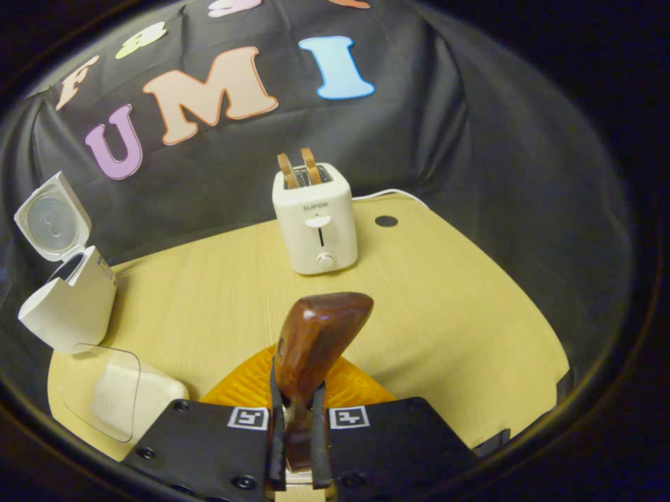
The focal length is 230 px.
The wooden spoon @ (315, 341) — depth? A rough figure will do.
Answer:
About 7 centimeters
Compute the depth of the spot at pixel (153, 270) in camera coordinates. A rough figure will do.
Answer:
About 46 centimeters
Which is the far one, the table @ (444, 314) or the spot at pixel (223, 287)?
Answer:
The spot at pixel (223, 287)
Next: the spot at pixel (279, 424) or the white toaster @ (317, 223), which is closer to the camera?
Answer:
The spot at pixel (279, 424)
